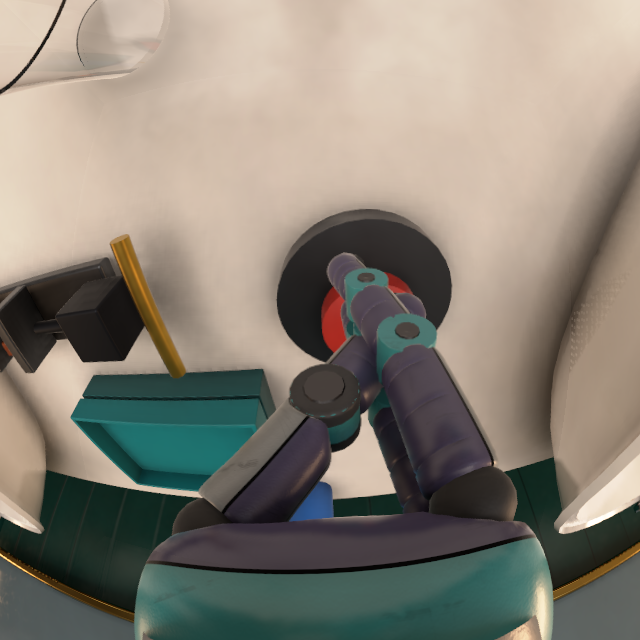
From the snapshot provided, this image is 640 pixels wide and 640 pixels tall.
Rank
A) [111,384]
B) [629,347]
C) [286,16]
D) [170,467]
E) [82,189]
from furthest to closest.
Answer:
1. [170,467]
2. [111,384]
3. [82,189]
4. [629,347]
5. [286,16]

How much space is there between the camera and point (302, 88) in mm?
133

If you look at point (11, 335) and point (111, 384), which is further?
point (111, 384)

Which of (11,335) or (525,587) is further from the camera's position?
(11,335)

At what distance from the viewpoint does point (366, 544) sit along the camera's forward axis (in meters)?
0.04

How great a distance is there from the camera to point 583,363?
18.3 centimetres

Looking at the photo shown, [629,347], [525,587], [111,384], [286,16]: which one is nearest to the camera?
[525,587]

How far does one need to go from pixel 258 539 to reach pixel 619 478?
656mm

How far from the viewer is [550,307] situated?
219 millimetres

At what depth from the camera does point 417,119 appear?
0.467 feet

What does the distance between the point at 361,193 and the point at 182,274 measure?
125mm

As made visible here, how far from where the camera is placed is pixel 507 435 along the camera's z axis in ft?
1.11

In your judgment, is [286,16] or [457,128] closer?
[286,16]

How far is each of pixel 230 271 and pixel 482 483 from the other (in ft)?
0.61

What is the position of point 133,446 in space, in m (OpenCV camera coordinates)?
(-0.192, 0.130, 0.273)

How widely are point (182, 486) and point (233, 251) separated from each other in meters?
0.26

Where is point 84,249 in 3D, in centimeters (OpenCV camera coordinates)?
(-16.7, -5.0, 18.1)

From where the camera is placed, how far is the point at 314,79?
13.0 centimetres

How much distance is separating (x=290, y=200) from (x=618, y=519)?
1.22 m

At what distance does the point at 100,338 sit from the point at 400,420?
0.578 feet

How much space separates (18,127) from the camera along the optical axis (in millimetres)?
118

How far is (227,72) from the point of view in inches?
4.92

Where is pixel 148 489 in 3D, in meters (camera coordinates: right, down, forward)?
(-0.289, 0.286, 0.433)
